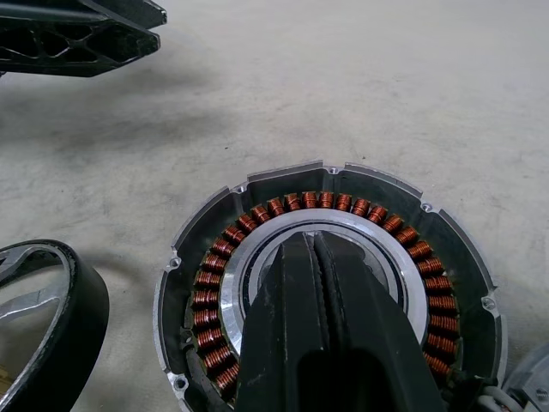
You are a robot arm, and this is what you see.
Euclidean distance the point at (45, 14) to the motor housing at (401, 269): 0.14 m
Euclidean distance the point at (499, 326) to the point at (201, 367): 0.08 m
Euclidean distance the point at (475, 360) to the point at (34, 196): 0.18 m
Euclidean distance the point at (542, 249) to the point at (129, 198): 0.17 m
